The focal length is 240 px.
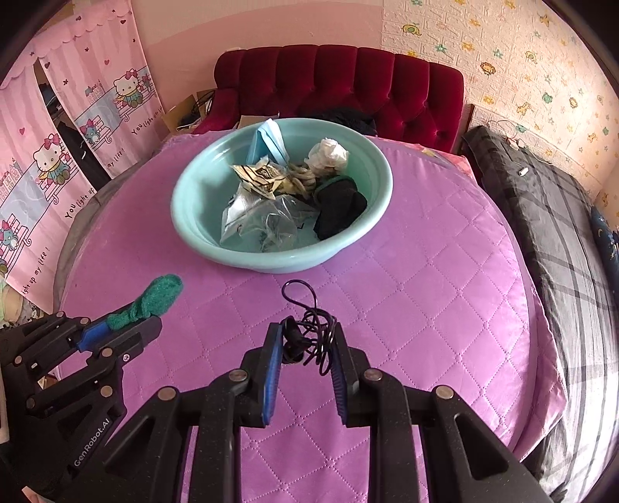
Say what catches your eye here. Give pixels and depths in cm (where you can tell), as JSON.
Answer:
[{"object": "dark plaid duvet", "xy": [549, 216]}, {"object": "quilted purple cover", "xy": [425, 271], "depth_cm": 28.2}]

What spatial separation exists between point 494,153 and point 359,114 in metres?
0.682

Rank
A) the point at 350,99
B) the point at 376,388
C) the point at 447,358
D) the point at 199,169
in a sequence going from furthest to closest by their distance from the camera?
1. the point at 350,99
2. the point at 199,169
3. the point at 447,358
4. the point at 376,388

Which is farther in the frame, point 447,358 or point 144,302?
point 447,358

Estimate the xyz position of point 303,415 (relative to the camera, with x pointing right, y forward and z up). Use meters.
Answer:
(-0.002, 0.215, -0.153)

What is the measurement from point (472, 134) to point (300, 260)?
137.7 centimetres

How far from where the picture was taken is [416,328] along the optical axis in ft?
0.811

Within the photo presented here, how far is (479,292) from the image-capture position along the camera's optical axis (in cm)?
25.6

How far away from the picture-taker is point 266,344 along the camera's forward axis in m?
0.100

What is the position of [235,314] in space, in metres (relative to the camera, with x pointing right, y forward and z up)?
(-0.085, 0.279, -0.056)

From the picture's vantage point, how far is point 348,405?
0.228ft

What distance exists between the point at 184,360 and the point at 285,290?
157 mm

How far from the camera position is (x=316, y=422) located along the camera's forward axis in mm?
209

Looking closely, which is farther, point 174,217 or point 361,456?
point 174,217

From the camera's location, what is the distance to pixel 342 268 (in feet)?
0.979

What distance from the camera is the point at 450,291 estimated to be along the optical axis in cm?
26.3

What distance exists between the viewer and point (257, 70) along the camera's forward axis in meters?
0.840

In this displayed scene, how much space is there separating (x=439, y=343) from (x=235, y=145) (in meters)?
0.396
